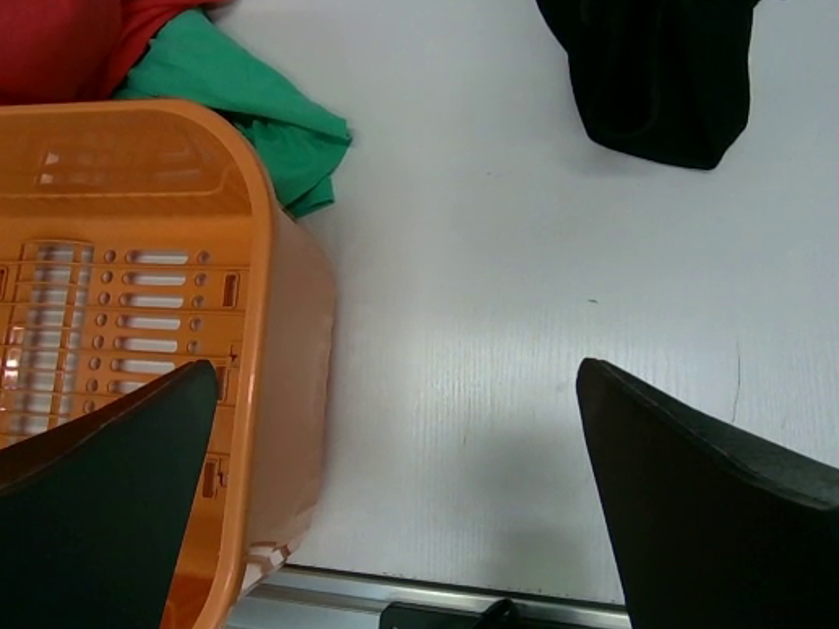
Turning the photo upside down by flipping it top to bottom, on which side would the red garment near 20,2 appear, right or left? left
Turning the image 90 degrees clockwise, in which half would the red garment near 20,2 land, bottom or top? top
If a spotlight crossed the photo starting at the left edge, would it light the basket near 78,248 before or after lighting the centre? before
